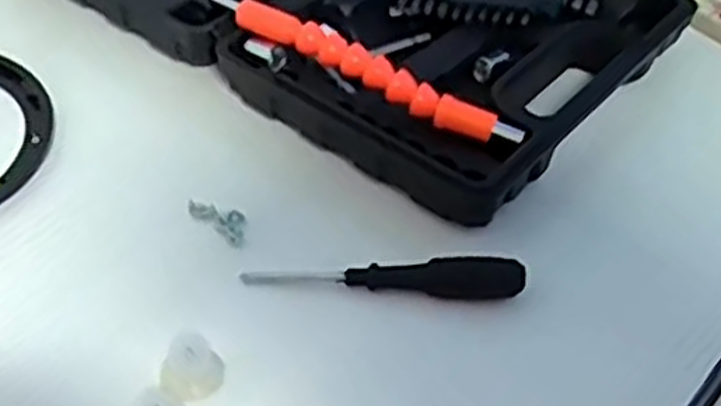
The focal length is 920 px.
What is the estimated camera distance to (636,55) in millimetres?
489

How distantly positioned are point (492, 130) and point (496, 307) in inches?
3.42

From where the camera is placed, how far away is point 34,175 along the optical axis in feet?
1.420

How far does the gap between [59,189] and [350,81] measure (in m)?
0.144

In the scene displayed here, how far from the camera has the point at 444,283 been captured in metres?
0.385

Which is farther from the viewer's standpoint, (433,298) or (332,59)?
(332,59)

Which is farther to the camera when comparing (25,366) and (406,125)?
(406,125)

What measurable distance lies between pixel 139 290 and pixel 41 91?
141 mm

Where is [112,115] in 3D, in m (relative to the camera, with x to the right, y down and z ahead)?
(-0.124, -0.043, 0.469)

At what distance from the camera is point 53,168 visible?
0.436m

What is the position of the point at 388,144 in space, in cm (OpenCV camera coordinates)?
(1.3, -2.6, 41.3)

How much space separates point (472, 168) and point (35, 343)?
0.658 feet

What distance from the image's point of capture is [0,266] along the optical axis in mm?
392

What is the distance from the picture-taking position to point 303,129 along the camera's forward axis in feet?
1.468

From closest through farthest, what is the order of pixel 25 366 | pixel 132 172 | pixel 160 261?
pixel 25 366
pixel 160 261
pixel 132 172

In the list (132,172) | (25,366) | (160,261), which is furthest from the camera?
(132,172)

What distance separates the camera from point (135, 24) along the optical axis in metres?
0.500

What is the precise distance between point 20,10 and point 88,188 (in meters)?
0.156

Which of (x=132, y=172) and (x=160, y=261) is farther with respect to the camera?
(x=132, y=172)

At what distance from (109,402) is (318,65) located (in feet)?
0.636

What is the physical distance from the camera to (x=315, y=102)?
431 mm

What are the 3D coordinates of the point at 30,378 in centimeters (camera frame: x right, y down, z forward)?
(-12.7, 6.8, 35.3)

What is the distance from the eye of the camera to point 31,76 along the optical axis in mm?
475
